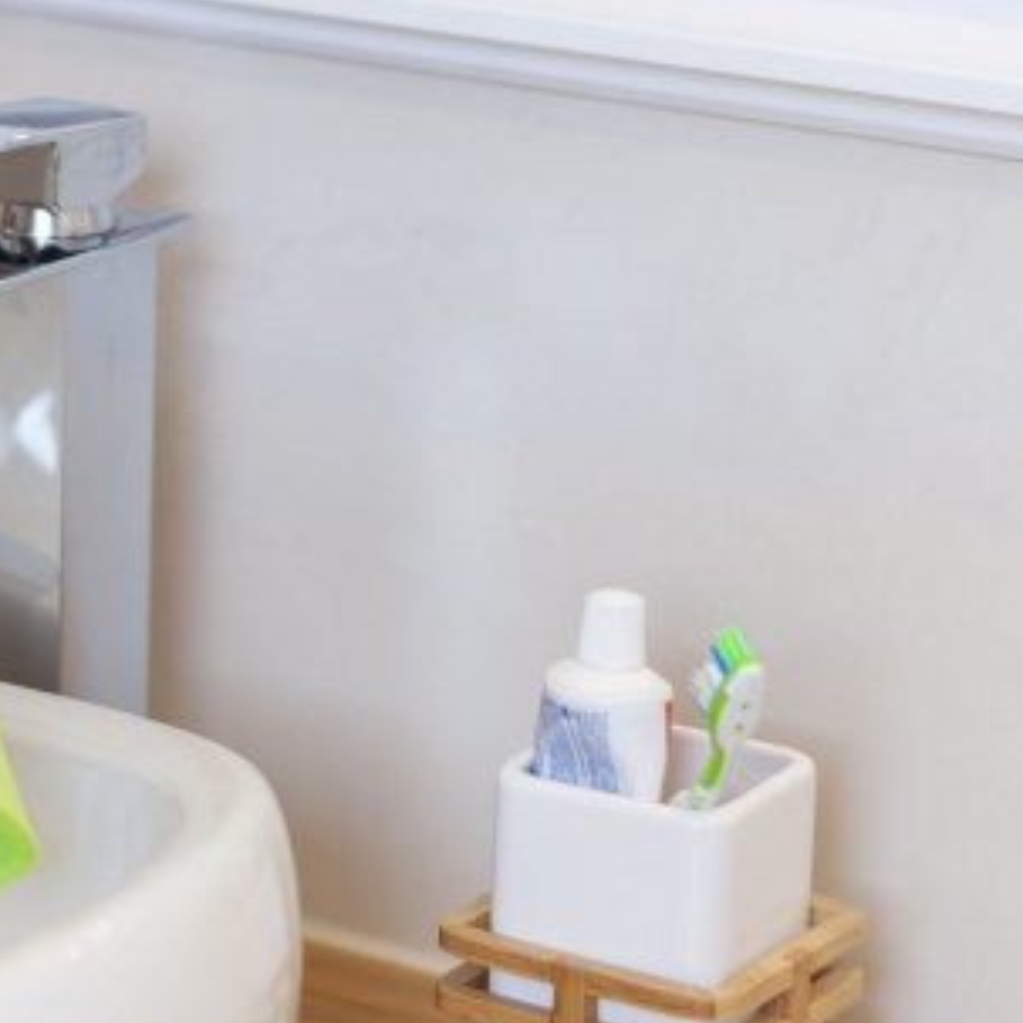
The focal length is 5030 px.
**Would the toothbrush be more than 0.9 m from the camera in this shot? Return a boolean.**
true

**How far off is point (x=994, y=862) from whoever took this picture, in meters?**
about 1.75 m

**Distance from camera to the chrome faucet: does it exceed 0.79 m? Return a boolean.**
true

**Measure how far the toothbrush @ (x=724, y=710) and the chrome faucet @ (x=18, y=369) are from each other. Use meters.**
about 0.29 m

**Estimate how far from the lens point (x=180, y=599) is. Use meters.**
about 1.91 m

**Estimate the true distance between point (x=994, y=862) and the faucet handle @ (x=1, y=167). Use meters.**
about 0.42 m

